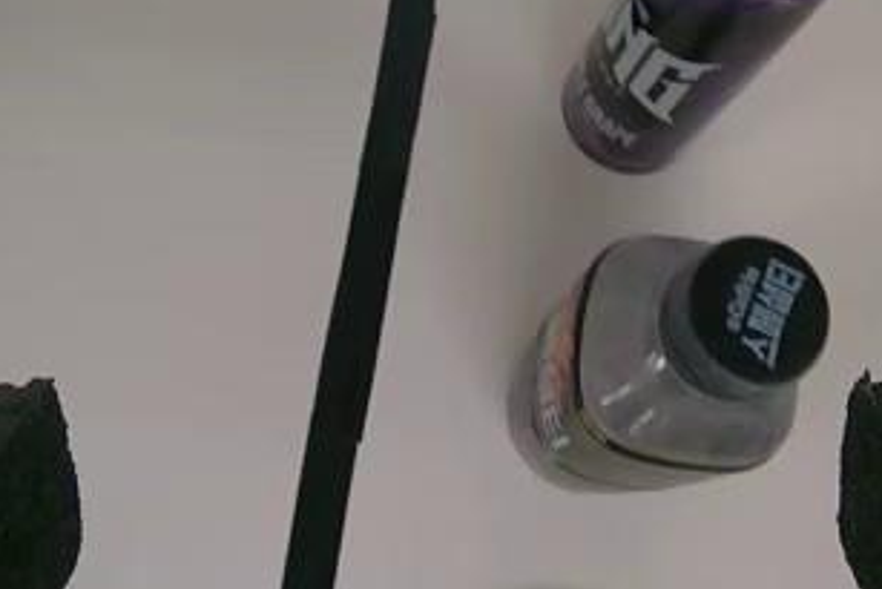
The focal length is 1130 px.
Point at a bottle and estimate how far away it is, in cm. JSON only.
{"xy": [662, 372], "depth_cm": 29.9}
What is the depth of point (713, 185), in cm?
47.0
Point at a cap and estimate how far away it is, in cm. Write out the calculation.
Pixel: (757, 294)
Opposite edges: (706, 256), (811, 362)
Size in the image = sqrt((811 - 706)^2 + (362 - 256)^2) = 149 px
Actual size: about 3.7 cm
Distance = focal length * actual size / size in the image = 1130 * 3.7 / 149 = 28.1 cm
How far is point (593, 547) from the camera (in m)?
0.424
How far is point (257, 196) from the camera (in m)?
0.425
